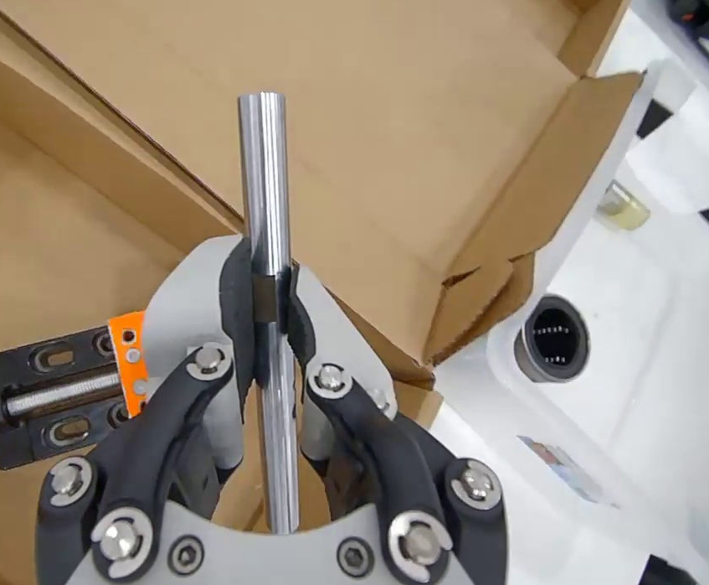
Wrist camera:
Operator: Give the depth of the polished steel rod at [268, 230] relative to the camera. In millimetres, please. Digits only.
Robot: 125
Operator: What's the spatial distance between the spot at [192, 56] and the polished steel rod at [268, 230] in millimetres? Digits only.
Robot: 162
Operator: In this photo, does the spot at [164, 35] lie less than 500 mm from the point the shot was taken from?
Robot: yes
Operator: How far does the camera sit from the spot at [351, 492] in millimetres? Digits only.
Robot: 84
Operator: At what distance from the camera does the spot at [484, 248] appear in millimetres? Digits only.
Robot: 247
